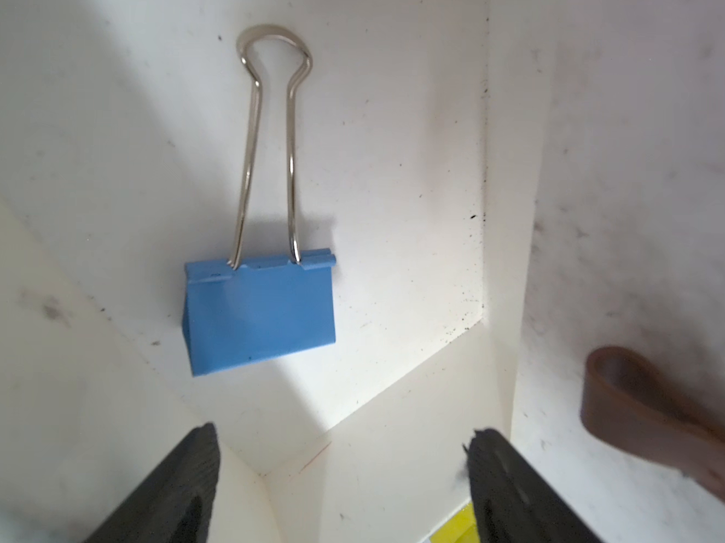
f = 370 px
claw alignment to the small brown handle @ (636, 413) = 0.06 metres to the right, 0.03 metres up
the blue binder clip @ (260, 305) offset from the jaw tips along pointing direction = 0.04 metres
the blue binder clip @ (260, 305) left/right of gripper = Left
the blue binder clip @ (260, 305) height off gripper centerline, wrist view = 0.01 metres up
